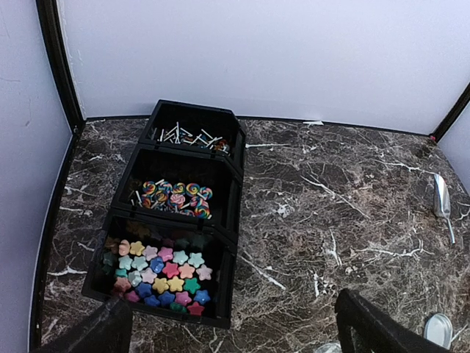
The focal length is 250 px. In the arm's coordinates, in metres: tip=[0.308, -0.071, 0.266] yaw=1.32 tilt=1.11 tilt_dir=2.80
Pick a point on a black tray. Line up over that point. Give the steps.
Black tray: at (219, 121)
Spot straight below the gripper: (200, 338)
Offset right in the picture: about 0.011 m
Offset up in the picture: about 0.367 m
Picture right, in the arm's axes = (cos(yaw), sin(yaw)) = (cos(1.32), sin(1.32)) = (0.248, 0.969)
Picture up, in the arm's axes = (-sin(yaw), cos(yaw)) = (-0.969, 0.248)
Move = offset right * picture right + offset up * picture up = 0.011 * (0.248, 0.969) + 0.367 * (-0.969, 0.248) = (-0.353, 0.102) m
Goal = tip + move = (0.308, -0.071) + (-0.353, 0.102) = (-0.045, 0.031) m
Length of the move = sqrt((-0.353)^2 + 0.102^2) = 0.367 m
Already lined up (within 0.02 m)? 0.367 >= 0.02, so no
